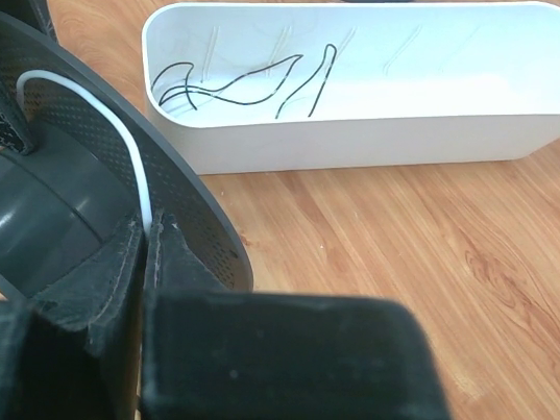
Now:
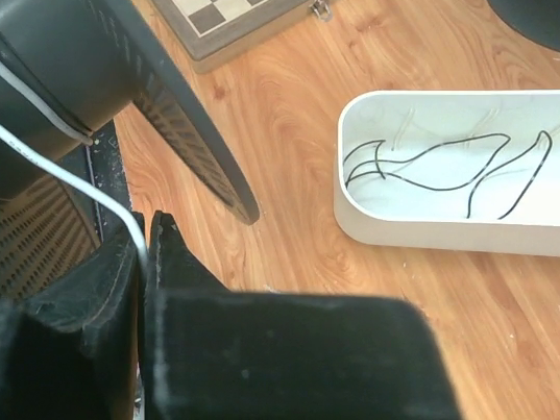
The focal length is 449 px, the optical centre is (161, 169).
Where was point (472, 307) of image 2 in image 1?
[287, 226]
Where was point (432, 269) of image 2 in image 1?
[248, 194]
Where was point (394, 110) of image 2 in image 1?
[199, 29]
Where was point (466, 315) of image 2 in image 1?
[282, 234]
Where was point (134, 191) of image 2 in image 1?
out of view
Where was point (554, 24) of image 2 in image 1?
out of view
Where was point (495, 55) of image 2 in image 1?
out of view
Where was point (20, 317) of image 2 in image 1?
on the gripper
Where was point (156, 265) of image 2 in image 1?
on the gripper
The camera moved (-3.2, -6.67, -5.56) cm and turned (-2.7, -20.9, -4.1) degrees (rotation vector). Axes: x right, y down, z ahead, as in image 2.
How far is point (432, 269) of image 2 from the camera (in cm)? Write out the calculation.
Match in image 1: (248, 194)
Lens distortion: small
Corrected for the turn = (248, 194) rotated by (2.7, 20.9, 4.1) degrees = (438, 188)
Shift in y = 188 - 269 = -81 px
Pixels from centre = 188 - 169 = 19 px
Depth = (focal length * move down - pixels from centre * move ahead) / shift = (449 * (-6.67) - 19 * (-5.56)) / (-81) = (-2994.83 - (-105.64)) / (-81) = -2889.19 / (-81) = 35.7 cm
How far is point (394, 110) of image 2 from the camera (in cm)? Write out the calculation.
Match in image 1: (199, 29)
Lens distortion: small
Corrected for the turn = (199, 29) rotated by (2.7, 20.9, 4.1) degrees = (392, -2)
Shift in y = -2 - 110 = -112 px
Pixels from centre = -2 - 169 = -171 px
Depth = (focal length * move down - pixels from centre * move ahead) / shift = (449 * (-6.67) - (-171) * (-5.56)) / (-112) = (-2994.83 - 950.76) / (-112) = -3945.59 / (-112) = 35.2 cm
